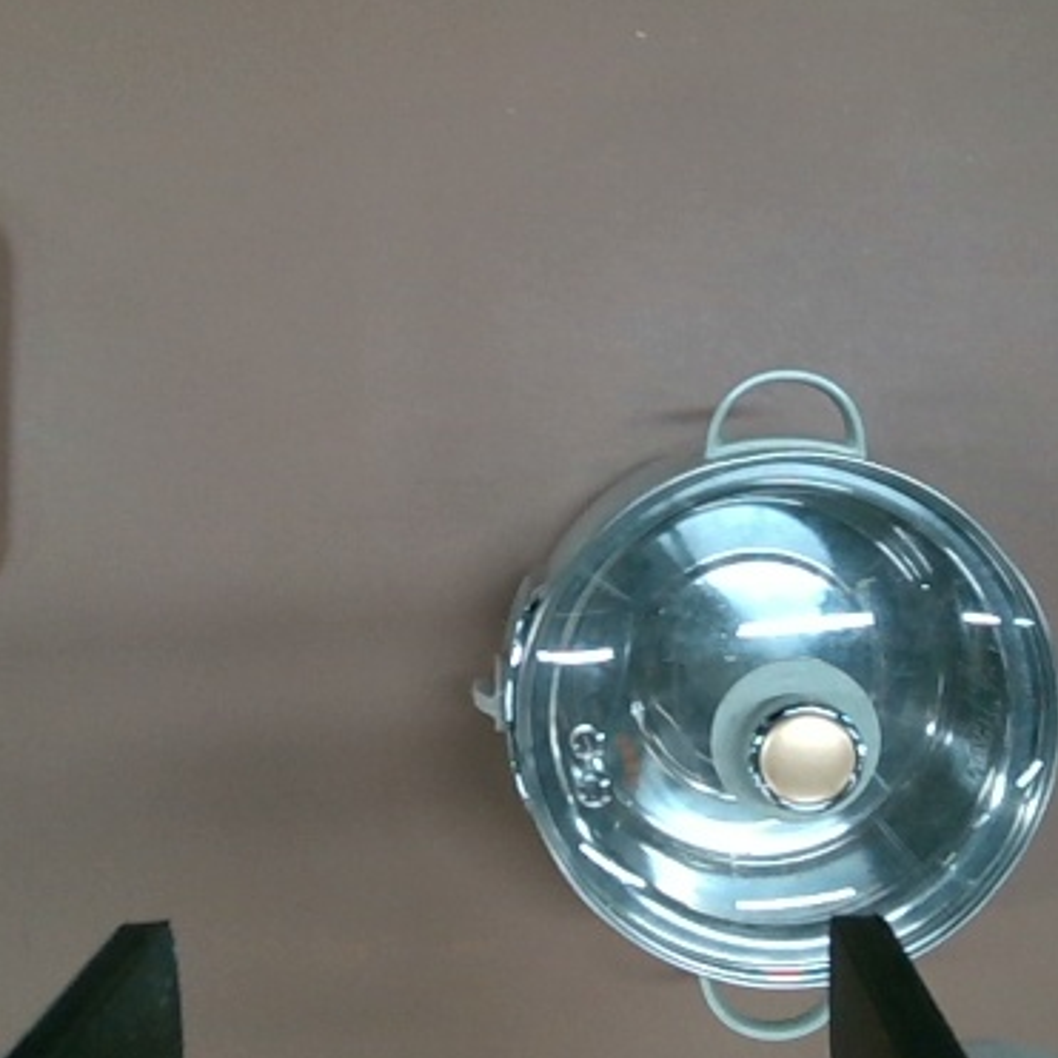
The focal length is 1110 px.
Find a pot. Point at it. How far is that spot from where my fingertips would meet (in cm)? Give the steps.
Where the fingertips would meet: pixel (504, 936), depth ≈ 16.4 cm
Pot: pixel (782, 734), depth ≈ 44.7 cm
Forward = object depth − fingertip depth = 44.7 − 16.4 = 28.3 cm
Right of the fingertips ≈ 9.4 cm
Down from the fingertips ≈ 2.1 cm
Distance = √(forward² + right² + down²) = √(28.3² + 9.4² + 2.1²) = 29.9 cm
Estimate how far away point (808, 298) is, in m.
0.608
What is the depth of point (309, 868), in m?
0.634
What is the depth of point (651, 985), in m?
0.636
